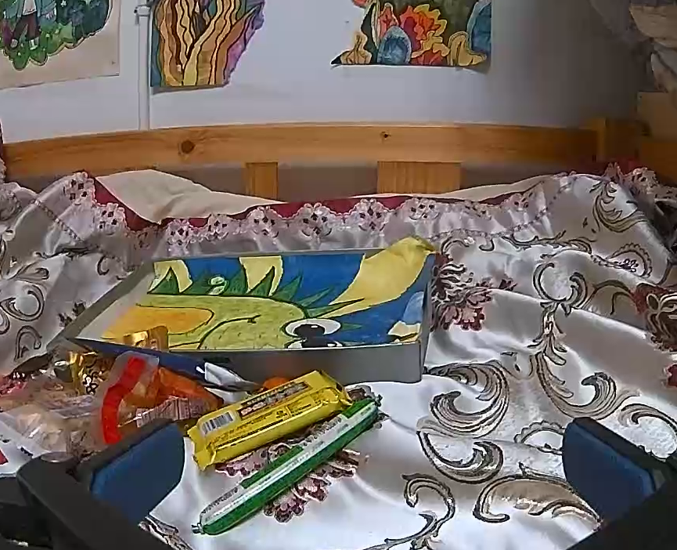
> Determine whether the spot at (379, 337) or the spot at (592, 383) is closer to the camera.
spot at (592, 383)
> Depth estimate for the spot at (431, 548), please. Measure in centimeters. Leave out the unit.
29.0
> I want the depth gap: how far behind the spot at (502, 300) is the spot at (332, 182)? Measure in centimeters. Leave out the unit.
31.1
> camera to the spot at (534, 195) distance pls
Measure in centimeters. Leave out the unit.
72.2
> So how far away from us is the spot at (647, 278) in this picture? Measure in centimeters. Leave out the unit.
47.6
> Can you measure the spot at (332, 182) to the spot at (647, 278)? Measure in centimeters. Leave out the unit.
47.6
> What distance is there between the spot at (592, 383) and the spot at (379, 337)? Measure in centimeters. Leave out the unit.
19.8
